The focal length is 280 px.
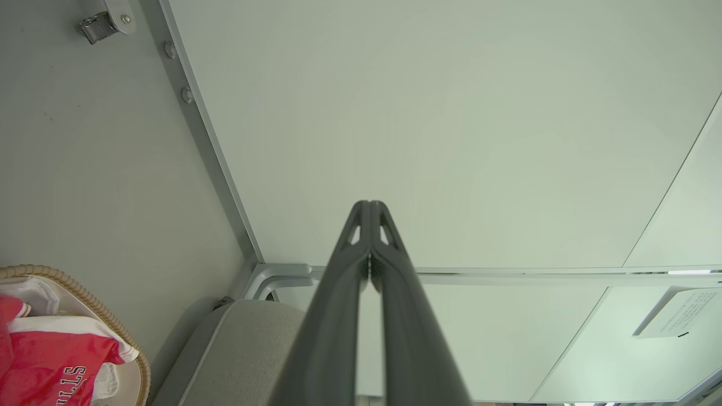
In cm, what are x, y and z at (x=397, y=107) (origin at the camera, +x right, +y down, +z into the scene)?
(7.8, -18.4, 58.9)

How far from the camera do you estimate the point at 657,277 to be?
66.8cm

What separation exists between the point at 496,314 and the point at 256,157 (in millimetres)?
806

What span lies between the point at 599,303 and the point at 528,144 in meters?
0.556

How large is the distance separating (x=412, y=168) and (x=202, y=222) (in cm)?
52.3

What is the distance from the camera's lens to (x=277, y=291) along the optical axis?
3.124 ft

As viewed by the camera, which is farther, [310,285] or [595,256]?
[310,285]

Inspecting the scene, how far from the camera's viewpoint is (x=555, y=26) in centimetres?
43.1

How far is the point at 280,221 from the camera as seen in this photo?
0.794m

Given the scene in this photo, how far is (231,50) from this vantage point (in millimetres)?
564

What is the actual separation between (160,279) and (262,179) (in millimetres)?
313

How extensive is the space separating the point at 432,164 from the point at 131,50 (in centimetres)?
59.6

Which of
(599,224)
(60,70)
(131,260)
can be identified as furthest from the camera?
(599,224)

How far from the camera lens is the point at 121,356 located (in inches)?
13.30

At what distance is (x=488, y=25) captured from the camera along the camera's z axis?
46.6 centimetres

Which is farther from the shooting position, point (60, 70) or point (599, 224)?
point (599, 224)

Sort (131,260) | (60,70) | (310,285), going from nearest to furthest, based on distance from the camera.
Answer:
(60,70), (131,260), (310,285)

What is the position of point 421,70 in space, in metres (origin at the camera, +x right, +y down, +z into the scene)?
(0.117, -0.243, 0.540)

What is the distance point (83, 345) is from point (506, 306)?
88.9 centimetres

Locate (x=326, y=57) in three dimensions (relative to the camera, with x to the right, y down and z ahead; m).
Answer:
(-0.069, -0.277, 0.557)

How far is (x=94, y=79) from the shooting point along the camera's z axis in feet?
1.262

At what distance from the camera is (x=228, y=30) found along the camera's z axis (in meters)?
0.543

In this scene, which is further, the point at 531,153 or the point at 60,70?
the point at 531,153
